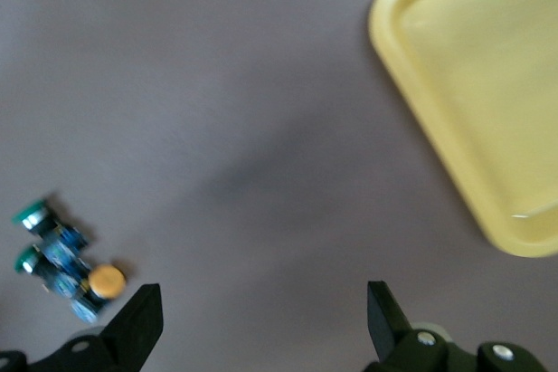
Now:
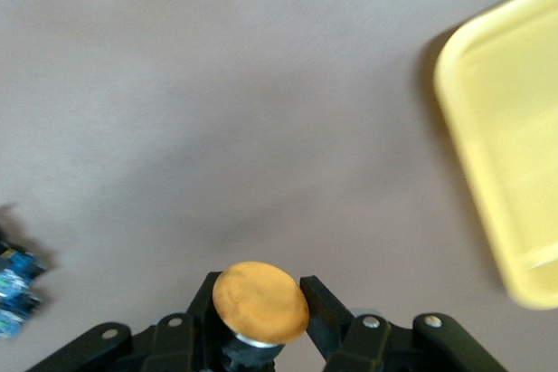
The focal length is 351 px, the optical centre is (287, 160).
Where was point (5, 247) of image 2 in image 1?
[56, 224]
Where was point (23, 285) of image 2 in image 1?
[72, 255]
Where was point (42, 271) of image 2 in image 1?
[86, 243]
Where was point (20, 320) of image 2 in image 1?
[75, 283]
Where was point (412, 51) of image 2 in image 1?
[354, 15]
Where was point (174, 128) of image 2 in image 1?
[162, 115]
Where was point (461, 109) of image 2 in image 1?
[402, 65]
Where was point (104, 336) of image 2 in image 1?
on the gripper
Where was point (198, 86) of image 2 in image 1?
[175, 77]
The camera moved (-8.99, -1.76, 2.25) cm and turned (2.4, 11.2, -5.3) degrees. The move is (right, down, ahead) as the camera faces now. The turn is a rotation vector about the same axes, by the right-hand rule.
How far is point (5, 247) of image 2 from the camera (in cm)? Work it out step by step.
In image 1: (56, 224)
Lens distortion: small
With the camera's turn undone = (56, 224) rotated by (-2.4, -11.2, 5.3) degrees = (-68, 223)
Shift in x = -68 − 5 = -73 px
Pixels from centre = -68 − 287 = -355 px
Depth = (focal length × move right − pixels from centre × move ahead) / shift = (351 × (-8.99) − (-355) × 2.25) / (-73) = (-3155.49 − (-798.75)) / (-73) = -2356.74 / (-73) = 32.3 cm
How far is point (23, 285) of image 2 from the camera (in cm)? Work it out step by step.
In image 1: (72, 255)
Lens distortion: small
With the camera's turn undone = (72, 255) rotated by (-2.4, -11.2, 5.3) degrees = (-51, 261)
Shift in x = -51 − 23 = -74 px
Pixels from centre = -51 − 287 = -338 px
Depth = (focal length × move right − pixels from centre × move ahead) / shift = (351 × (-8.99) − (-338) × 2.25) / (-74) = (-3155.49 − (-760.5)) / (-74) = -2394.99 / (-74) = 32.4 cm
